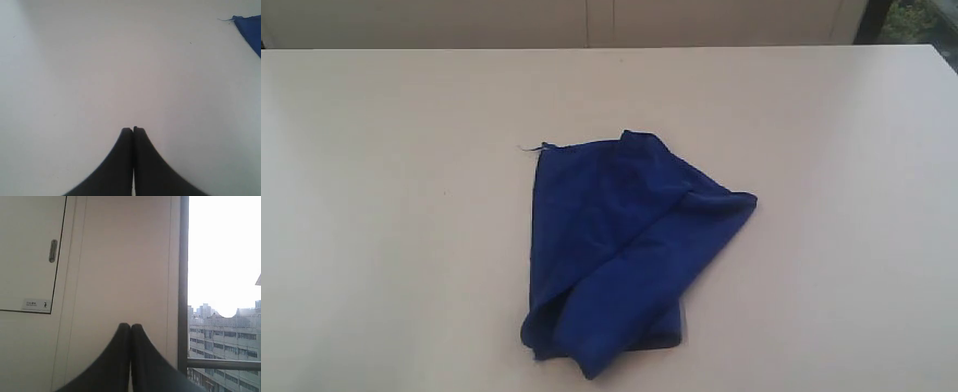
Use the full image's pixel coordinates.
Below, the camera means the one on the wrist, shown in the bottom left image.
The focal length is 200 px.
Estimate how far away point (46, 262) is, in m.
1.100
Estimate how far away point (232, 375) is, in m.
1.250
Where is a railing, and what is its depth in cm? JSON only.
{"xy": [224, 363], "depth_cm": 118.6}
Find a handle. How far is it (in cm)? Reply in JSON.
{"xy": [53, 251], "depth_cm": 110.9}
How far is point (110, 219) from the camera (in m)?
1.158
